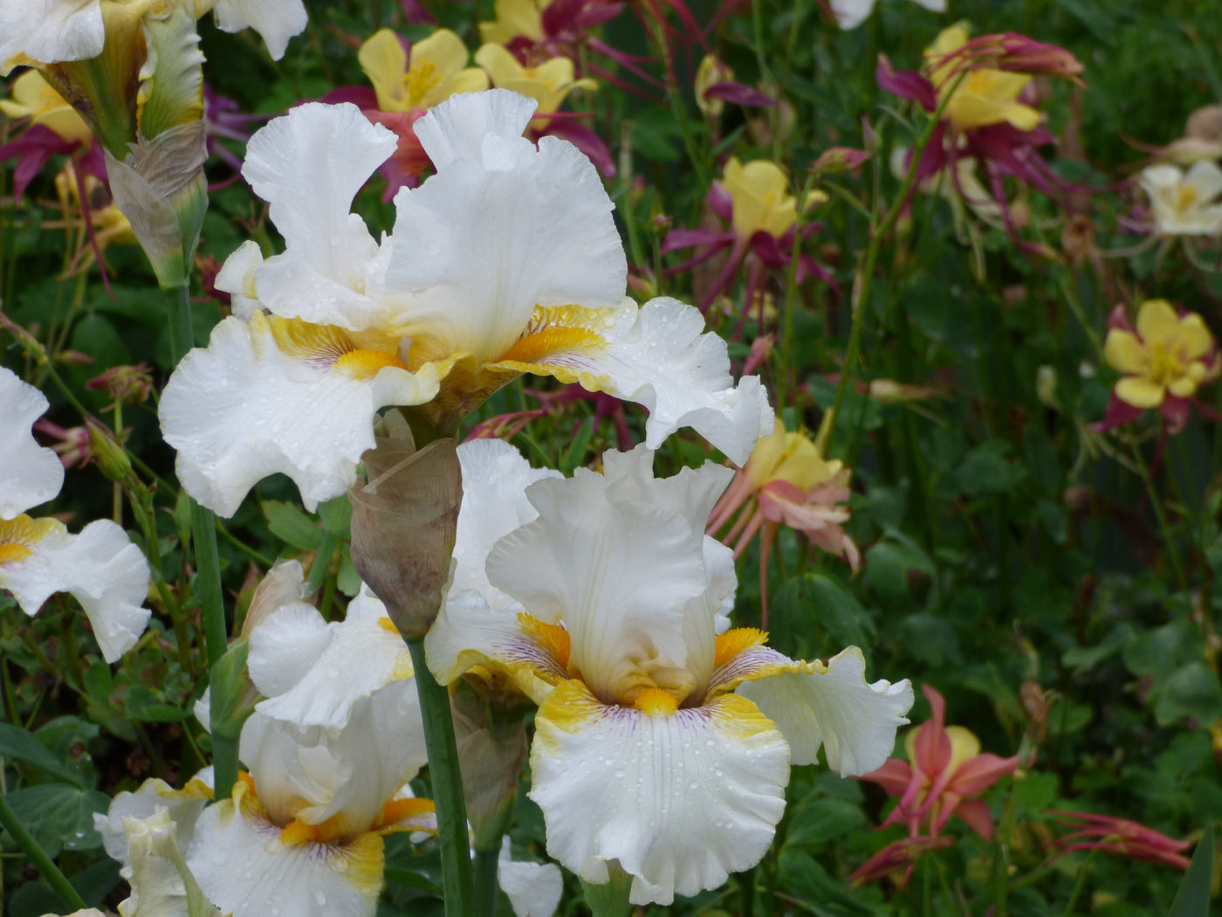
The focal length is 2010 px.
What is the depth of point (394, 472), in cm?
44.5
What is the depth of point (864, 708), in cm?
48.7
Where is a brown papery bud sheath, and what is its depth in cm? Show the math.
Pixel: (407, 527)
Opposite edges: (405, 637), (409, 439)
Span in pixels = sqrt((409 - 405)^2 + (637 - 439)^2) = 198 px
Real span ≈ 4.4 cm
Depth = focal length * real span / span in pixels = 2010 * 4.4 / 198 = 44.7 cm
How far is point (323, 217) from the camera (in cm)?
46.3
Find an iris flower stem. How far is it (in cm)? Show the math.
Pixel: (207, 561)
Opposite edges: (177, 286), (229, 796)
Span in pixels = sqrt((229 - 177)^2 + (796 - 286)^2) = 513 px
Real span ≈ 14.1 cm
Depth = focal length * real span / span in pixels = 2010 * 14.1 / 513 = 55.2 cm
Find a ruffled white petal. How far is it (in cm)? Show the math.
Pixel: (272, 417)
Opposite edges: (162, 422), (436, 390)
Span in pixels = sqrt((436 - 162)^2 + (422 - 390)^2) = 276 px
Real span ≈ 5.8 cm
Depth = focal length * real span / span in pixels = 2010 * 5.8 / 276 = 42.2 cm
